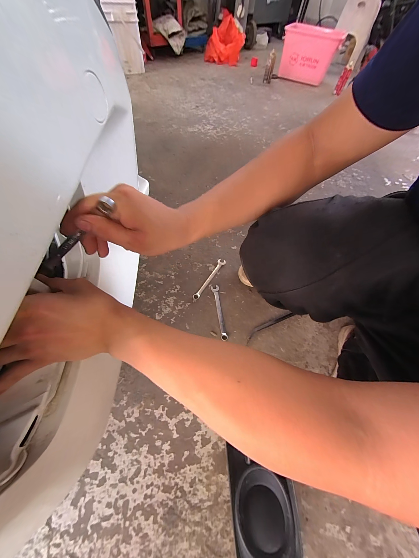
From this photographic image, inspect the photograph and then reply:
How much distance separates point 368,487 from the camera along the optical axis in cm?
11.0

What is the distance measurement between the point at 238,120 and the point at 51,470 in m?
1.728

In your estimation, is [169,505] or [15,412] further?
[169,505]

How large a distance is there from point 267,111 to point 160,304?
1.751 m

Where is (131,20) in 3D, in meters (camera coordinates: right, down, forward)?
(-0.608, -2.006, 1.435)

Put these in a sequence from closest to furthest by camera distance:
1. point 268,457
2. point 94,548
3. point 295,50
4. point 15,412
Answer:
1. point 268,457
2. point 15,412
3. point 94,548
4. point 295,50

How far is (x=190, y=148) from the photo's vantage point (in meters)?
1.044

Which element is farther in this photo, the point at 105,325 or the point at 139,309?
the point at 139,309

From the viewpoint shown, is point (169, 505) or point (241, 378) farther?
point (169, 505)

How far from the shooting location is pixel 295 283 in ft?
0.609

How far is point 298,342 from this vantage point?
520 millimetres

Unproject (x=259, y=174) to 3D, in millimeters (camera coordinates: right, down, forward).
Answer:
(68, -145, 255)

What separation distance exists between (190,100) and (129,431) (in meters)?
1.962

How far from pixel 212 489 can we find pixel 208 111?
1.912 metres

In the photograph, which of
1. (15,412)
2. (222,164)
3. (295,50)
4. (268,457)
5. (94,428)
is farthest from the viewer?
(295,50)

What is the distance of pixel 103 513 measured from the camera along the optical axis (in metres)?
0.347

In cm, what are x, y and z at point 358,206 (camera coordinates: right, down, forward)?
(17.4, -8.5, 21.5)

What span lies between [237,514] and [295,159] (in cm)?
60.7

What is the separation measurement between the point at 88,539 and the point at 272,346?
0.516 metres

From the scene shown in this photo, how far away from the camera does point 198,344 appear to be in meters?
0.188

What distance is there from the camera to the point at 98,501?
13.93 inches

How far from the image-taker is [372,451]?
11.3 centimetres

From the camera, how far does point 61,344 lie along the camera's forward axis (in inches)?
7.35
